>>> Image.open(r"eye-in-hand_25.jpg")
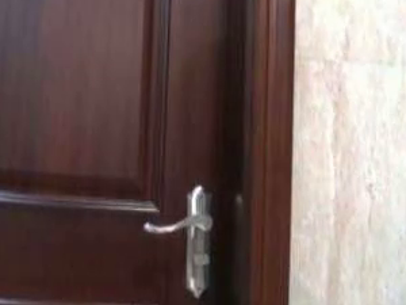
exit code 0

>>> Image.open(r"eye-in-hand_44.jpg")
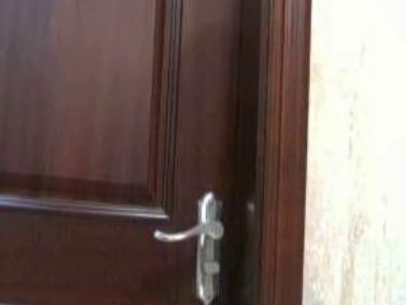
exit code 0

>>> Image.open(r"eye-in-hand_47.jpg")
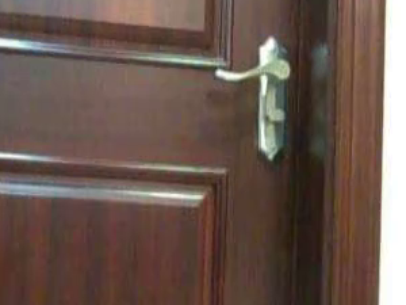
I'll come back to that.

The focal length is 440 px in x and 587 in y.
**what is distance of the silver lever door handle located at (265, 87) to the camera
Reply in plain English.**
The camera is 28.7 inches from the silver lever door handle located at (265, 87).

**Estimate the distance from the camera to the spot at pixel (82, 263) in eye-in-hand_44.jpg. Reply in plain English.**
Estimated at 28.6 inches.

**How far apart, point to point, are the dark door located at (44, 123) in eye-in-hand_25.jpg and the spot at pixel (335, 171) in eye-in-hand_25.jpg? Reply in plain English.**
Estimated: 19.5 inches.

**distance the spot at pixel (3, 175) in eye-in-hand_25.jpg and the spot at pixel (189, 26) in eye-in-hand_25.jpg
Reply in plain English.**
roughly 15.2 inches

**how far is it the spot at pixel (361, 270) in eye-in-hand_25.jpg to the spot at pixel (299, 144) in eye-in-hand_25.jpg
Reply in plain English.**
7.3 inches

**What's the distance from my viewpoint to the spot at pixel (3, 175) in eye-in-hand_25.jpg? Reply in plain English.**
28.3 inches.

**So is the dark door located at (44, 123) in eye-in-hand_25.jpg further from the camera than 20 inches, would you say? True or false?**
true

